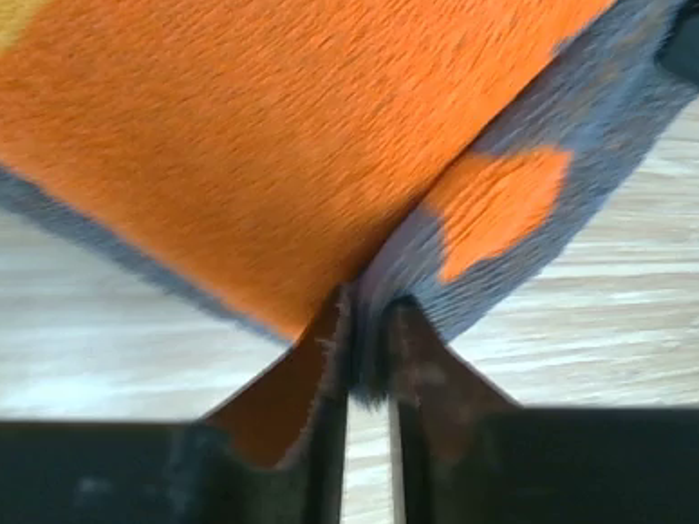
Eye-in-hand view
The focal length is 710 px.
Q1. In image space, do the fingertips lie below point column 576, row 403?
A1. no

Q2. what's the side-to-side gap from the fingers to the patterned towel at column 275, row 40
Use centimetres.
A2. 1.5 centimetres left

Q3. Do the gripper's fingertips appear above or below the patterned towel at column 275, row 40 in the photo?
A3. below

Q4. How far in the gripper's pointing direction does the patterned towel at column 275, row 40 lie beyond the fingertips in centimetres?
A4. 1.6 centimetres

